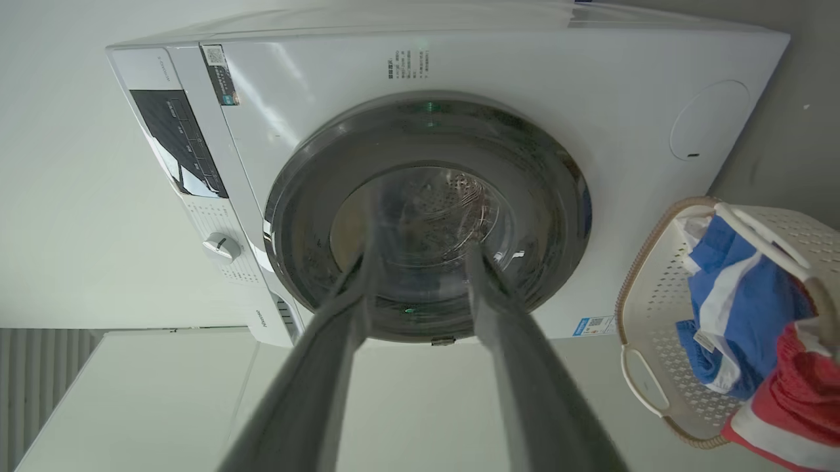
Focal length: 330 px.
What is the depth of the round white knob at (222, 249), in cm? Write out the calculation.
Actual size ≈ 5.2 cm
Edges: (209, 236), (233, 260)
Size in pixels = √((233 - 209)² + (260 - 236)²) = 34 px
Depth = focal length · actual size / size in pixels = 330 · 5.2 / 34 = 50.5 cm
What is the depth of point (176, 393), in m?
1.348
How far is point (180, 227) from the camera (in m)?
1.213
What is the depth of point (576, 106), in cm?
40.3
